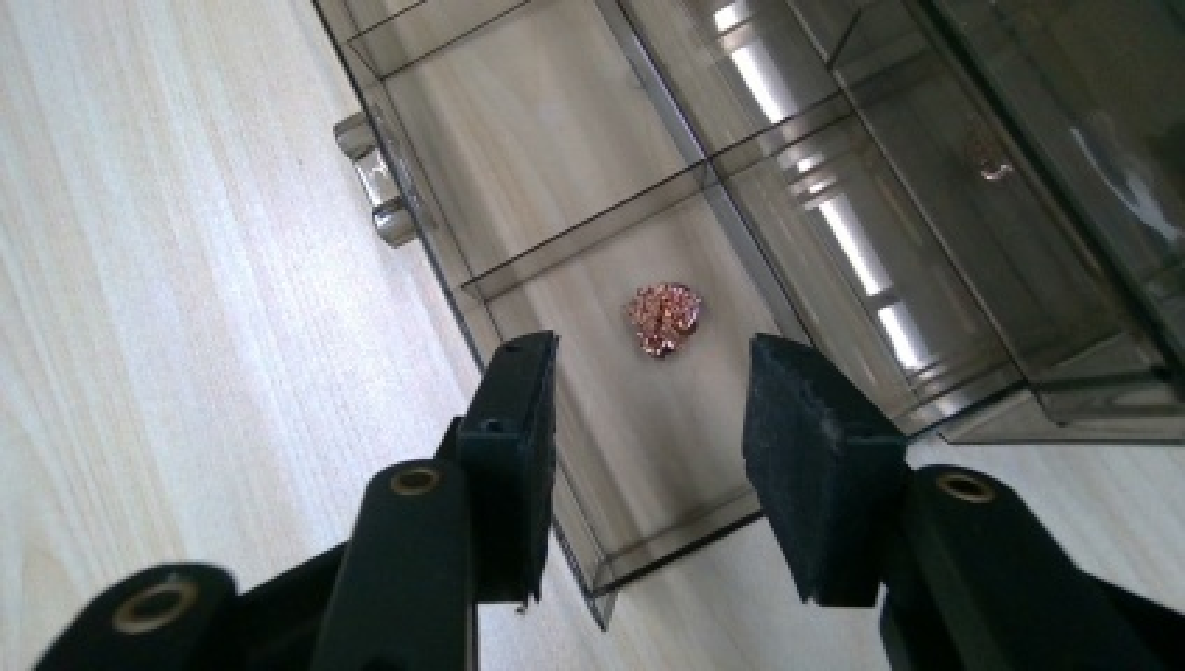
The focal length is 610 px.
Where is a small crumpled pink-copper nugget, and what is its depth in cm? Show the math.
Location: (663, 314)
Opposite edges: (640, 340), (686, 287)
Size in the image = sqrt((686 - 640)^2 + (340 - 287)^2) = 70 px
Physical size ≈ 1.7 cm
Distance from the camera = focal length * physical size / size in the image = 610 * 1.7 / 70 = 14.8 cm
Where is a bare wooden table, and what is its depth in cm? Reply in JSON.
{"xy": [171, 280], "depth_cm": 16.6}
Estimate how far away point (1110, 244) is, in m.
0.080
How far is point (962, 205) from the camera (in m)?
0.106
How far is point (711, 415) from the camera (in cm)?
15.1
